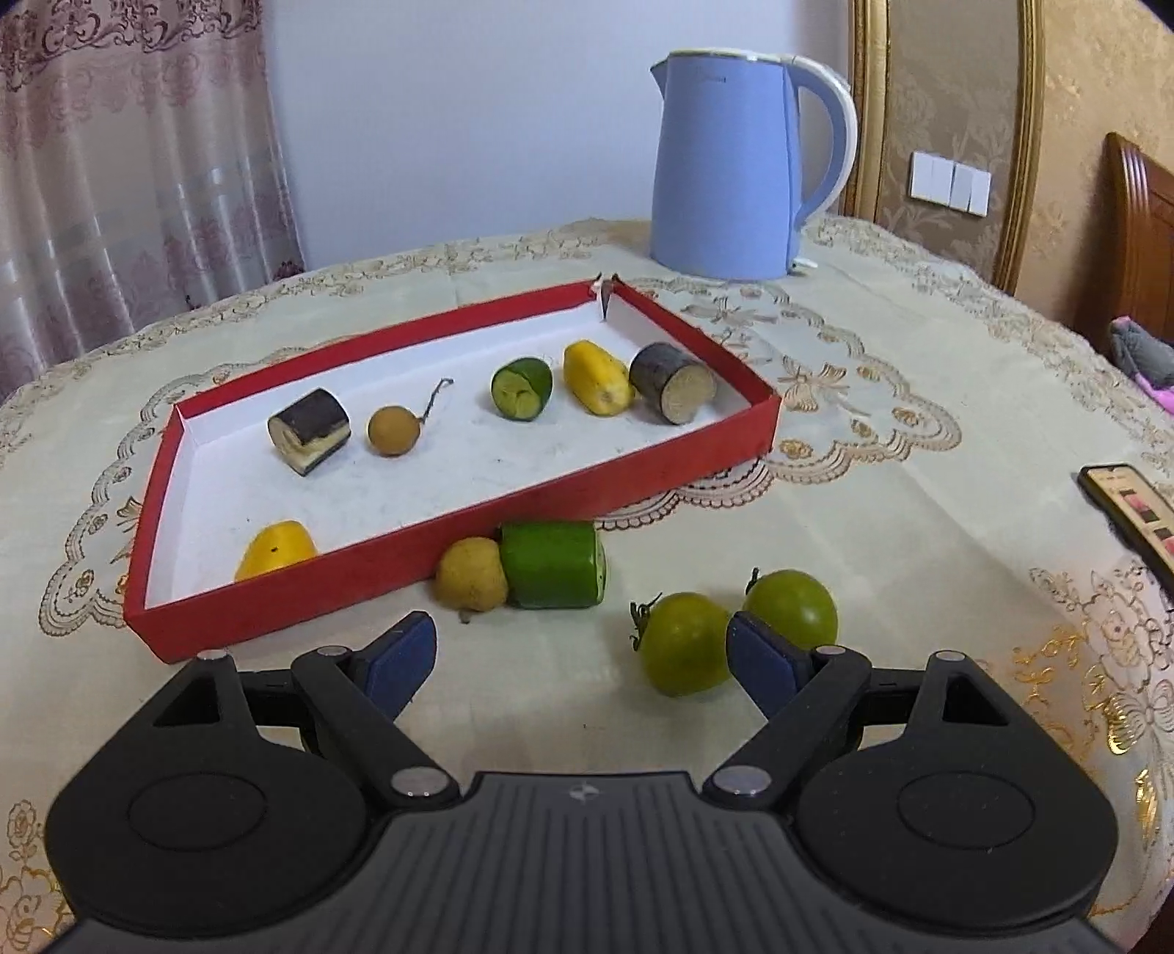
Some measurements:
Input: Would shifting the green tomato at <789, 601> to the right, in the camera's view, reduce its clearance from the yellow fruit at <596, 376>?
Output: no
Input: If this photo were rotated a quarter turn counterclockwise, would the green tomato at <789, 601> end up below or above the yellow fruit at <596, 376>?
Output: above
